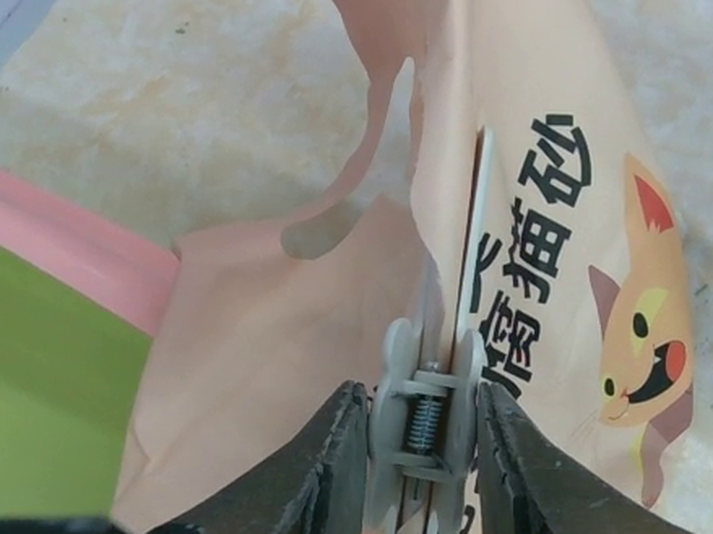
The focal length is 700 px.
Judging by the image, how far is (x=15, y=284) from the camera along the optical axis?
0.384 m

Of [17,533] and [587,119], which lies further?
[587,119]

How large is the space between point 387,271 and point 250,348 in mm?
47

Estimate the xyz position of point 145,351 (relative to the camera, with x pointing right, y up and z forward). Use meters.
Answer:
(-0.108, -0.044, 0.371)

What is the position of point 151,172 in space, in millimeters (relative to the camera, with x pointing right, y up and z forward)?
(-113, 52, 409)

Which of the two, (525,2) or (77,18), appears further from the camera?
(77,18)

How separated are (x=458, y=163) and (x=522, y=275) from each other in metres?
0.059

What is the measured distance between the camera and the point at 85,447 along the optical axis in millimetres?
354

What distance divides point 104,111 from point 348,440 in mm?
360

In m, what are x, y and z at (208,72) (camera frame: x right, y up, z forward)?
(-0.086, 0.114, 0.431)

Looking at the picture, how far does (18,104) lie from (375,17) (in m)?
0.303

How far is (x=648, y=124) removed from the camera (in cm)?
41.6

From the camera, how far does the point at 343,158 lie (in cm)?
41.0

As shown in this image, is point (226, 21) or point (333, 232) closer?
point (333, 232)

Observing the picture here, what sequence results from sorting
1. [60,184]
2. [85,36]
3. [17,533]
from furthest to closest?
1. [85,36]
2. [60,184]
3. [17,533]

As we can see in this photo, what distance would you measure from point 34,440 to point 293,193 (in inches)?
7.20

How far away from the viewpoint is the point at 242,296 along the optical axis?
0.205 m

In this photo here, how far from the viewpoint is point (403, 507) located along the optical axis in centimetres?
15.4

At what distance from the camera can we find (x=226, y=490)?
0.302 feet

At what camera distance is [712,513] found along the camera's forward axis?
1.104 ft

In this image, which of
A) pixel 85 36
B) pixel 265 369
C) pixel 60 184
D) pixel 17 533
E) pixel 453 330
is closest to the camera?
pixel 17 533

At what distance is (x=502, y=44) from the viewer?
0.203 meters

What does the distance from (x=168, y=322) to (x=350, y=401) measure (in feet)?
0.309
